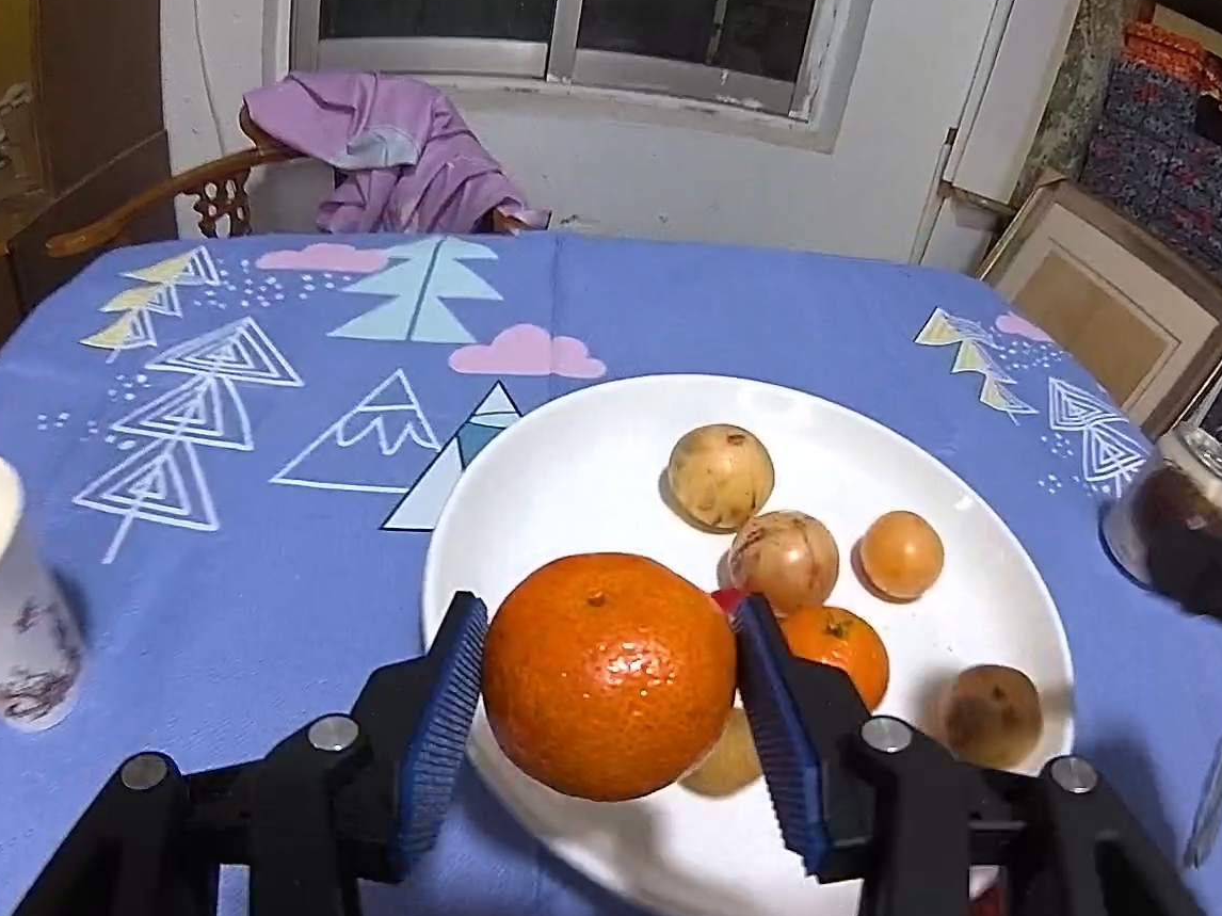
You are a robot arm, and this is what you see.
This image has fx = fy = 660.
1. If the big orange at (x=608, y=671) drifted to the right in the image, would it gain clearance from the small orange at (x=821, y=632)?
No
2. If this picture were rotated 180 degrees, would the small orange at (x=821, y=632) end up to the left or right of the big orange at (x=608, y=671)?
Left
